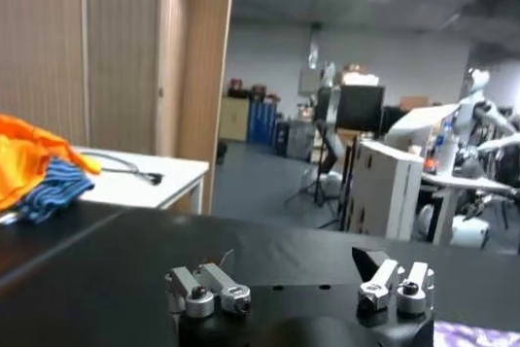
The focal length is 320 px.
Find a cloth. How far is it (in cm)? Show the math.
Pixel: (64, 184)
Opposite edges: (36, 222), (76, 166)
Apparent size = √((76 - 36)² + (222 - 166)²) = 69 px
Real size ≈ 13.5 cm
Depth = focal length × real size / apparent size = 320 × 13.5 / 69 = 62.6 cm
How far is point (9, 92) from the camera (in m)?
1.875
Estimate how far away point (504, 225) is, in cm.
343.4
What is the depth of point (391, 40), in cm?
646.3
